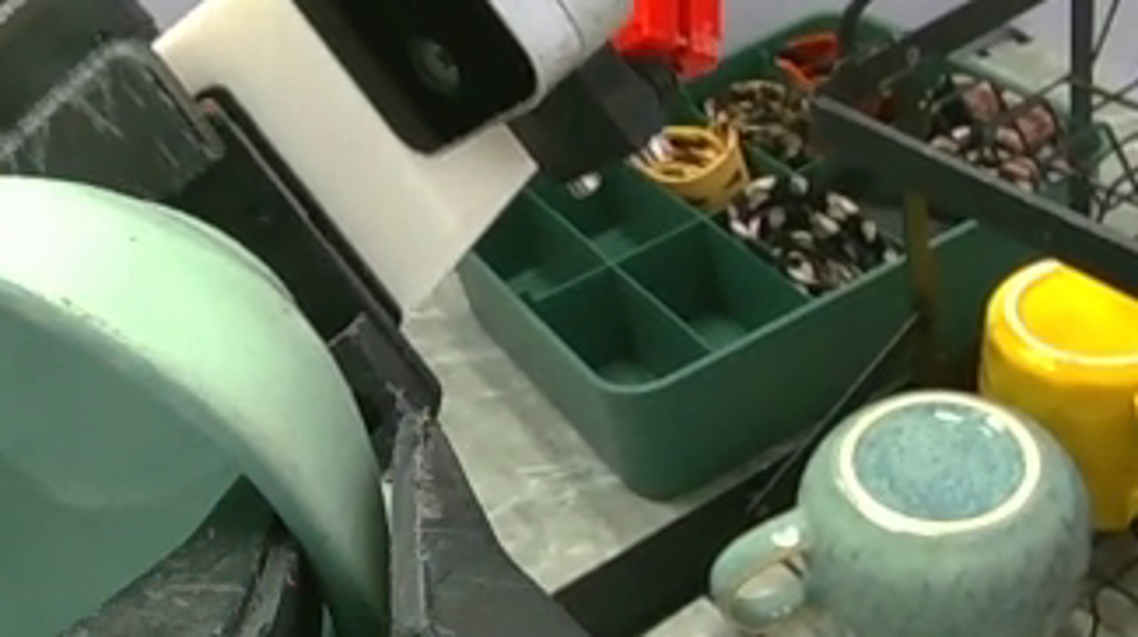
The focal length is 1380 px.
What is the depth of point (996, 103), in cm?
75.8
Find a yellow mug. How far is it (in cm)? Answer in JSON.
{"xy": [1087, 362], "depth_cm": 53.8}
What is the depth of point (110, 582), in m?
0.167
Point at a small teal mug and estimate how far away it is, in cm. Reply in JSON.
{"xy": [936, 523], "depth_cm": 49.6}
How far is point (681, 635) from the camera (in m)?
0.620
